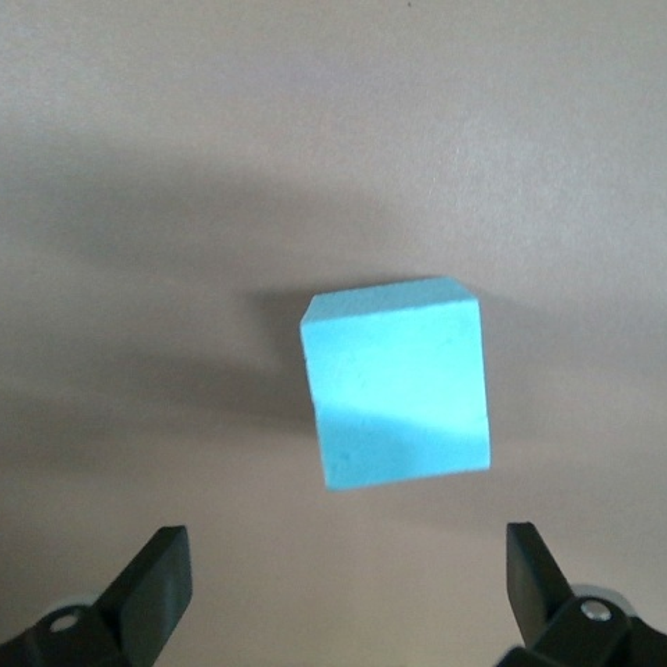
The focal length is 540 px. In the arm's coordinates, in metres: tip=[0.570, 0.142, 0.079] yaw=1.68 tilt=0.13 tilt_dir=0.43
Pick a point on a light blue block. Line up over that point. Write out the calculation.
Light blue block: at (396, 403)
Spot straight below the gripper: (350, 498)
Gap right in the picture ≈ 0.016 m
Gap up in the picture ≈ 0.033 m
Picture right, in the arm's axes = (cos(yaw), sin(yaw)) = (cos(1.68), sin(1.68)) = (-0.109, 0.994)
Picture up, in the arm's axes = (-sin(yaw), cos(yaw)) = (-0.994, -0.109)
Move = gap right * picture right + gap up * picture up = 0.016 * (-0.109, 0.994) + 0.033 * (-0.994, -0.109) = (-0.035, 0.012) m
New position = tip + move = (0.570, 0.142) + (-0.035, 0.012) = (0.535, 0.154) m
Length of the move = sqrt((-0.035)^2 + 0.012^2) = 0.037 m
Lined up before the move (within 0.02 m)? 0.037 >= 0.02, so no
